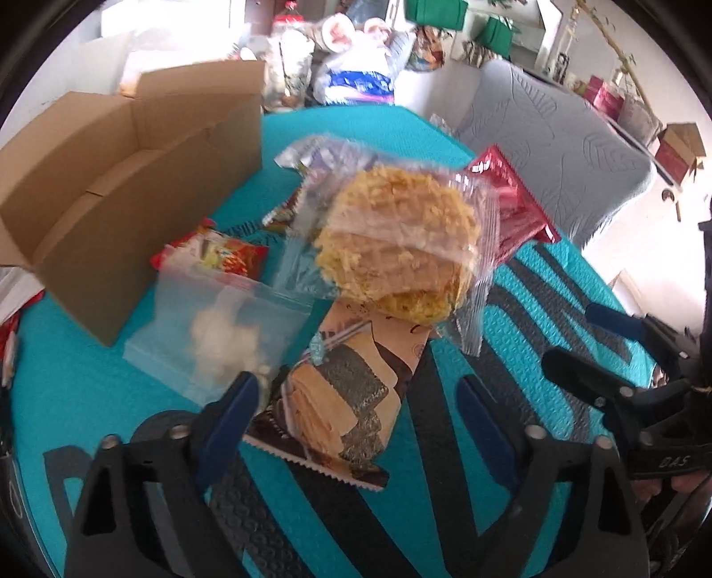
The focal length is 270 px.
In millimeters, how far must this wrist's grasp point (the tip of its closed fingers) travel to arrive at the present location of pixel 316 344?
23

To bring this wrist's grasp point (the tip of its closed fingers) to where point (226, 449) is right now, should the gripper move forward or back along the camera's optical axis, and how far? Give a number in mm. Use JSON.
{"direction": "back", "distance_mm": 59}

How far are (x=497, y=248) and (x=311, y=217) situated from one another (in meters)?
0.110

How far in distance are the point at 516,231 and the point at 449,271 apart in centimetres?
7.9

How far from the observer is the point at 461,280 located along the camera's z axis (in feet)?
0.434

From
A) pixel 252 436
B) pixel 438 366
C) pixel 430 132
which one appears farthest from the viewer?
pixel 430 132

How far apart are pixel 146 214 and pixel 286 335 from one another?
11.9cm

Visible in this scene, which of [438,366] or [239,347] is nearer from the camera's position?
[239,347]

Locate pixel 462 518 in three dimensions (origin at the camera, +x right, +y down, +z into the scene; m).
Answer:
(0.059, 0.121, 0.107)

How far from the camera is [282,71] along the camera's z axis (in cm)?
31.8

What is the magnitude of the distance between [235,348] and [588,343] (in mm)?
286

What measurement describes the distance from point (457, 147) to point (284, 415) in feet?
1.347

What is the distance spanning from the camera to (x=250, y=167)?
9.09 inches

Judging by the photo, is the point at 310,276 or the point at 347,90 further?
the point at 347,90

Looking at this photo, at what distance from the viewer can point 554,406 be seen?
0.149m

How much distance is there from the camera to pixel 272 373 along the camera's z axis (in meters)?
0.129

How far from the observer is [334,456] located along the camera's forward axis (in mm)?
104

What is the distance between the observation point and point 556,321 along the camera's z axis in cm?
19.3

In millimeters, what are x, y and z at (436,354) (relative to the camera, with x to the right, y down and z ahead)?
(51, 34, 163)

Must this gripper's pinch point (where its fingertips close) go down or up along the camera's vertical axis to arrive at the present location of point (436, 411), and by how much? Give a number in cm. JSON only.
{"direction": "down", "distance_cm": 2.9}

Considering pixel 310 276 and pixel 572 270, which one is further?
pixel 572 270

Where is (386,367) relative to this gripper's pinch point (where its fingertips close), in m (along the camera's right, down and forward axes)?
(0.016, -0.002, 0.000)

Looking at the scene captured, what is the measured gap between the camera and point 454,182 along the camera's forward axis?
0.480 ft

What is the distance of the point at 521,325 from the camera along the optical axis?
7.29 inches

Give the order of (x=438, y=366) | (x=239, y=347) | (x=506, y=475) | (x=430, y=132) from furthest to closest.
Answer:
(x=430, y=132) → (x=438, y=366) → (x=239, y=347) → (x=506, y=475)

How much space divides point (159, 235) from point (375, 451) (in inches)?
7.33

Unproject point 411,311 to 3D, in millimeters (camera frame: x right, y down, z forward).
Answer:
(28, 5, 135)
